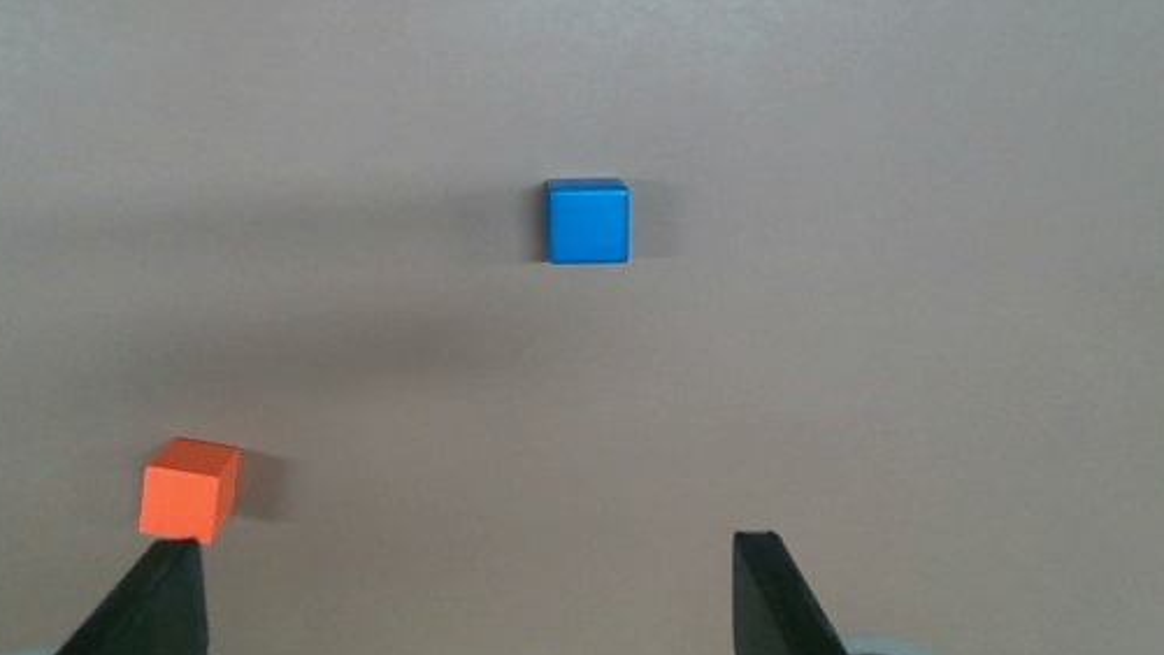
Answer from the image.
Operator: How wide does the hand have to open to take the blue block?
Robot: approximately 2.1 in
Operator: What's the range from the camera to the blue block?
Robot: approximately 22.3 in
